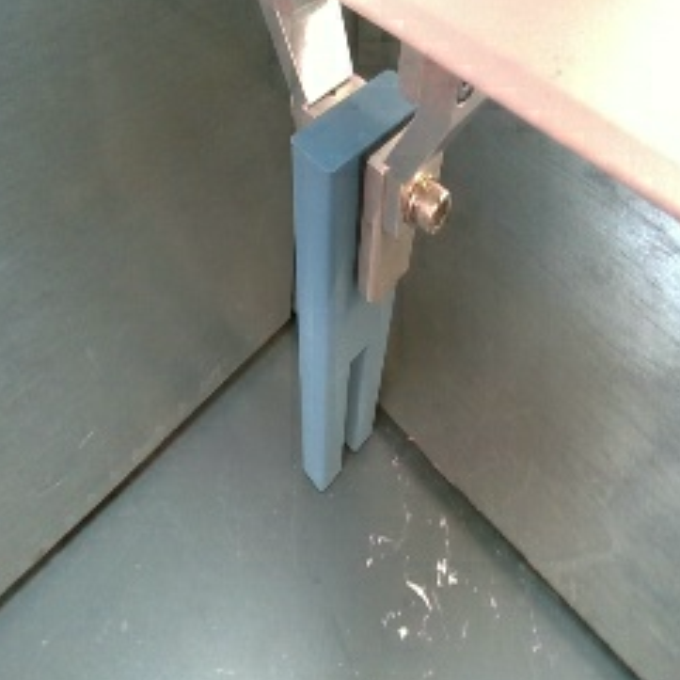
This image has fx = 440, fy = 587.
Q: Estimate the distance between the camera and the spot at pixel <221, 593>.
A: 204 mm
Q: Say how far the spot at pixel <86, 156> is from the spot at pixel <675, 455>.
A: 278 mm
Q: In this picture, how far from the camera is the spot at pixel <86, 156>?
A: 206 mm
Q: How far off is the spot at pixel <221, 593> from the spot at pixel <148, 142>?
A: 171 mm
